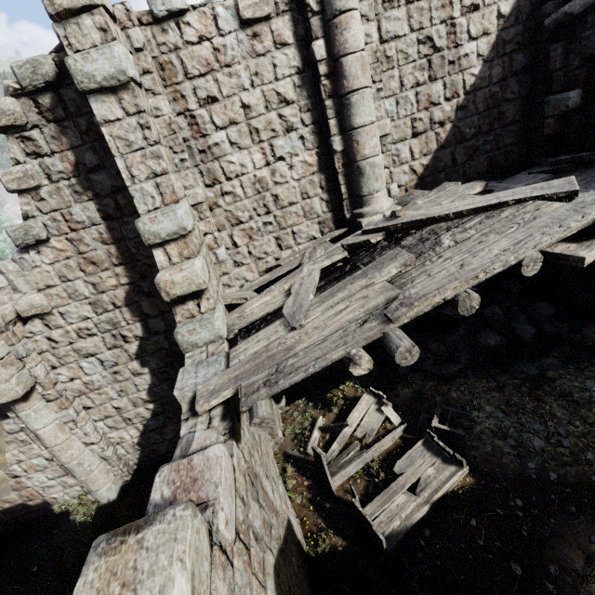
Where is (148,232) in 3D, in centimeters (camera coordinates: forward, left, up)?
(510, 256, 111)

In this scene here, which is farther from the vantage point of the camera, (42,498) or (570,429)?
(42,498)

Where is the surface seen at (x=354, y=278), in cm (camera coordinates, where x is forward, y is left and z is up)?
(466, -89, 30)

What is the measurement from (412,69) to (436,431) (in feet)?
25.8

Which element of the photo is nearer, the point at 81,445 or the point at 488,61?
the point at 488,61

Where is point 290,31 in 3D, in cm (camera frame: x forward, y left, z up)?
(574, 13, 514)

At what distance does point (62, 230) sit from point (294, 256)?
195 inches

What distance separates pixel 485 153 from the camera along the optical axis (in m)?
7.35

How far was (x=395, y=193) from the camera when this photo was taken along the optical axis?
6.98 metres

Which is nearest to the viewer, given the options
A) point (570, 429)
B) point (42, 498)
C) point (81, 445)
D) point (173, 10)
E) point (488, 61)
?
point (173, 10)

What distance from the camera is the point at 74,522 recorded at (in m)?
8.49

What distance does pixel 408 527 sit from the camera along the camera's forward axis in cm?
536

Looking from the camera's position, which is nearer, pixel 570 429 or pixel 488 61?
pixel 570 429

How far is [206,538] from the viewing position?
2266 mm

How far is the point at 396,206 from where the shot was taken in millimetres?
6715

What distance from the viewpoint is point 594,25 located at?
567cm

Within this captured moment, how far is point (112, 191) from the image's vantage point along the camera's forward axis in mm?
6164

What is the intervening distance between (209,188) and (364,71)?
12.6 feet

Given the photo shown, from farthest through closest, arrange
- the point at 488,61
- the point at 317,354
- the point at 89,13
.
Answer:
the point at 488,61 > the point at 89,13 > the point at 317,354

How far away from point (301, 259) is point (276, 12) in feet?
15.3

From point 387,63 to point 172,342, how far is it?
317 inches

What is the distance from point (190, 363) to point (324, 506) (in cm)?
432

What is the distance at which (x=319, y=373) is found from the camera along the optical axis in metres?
8.97
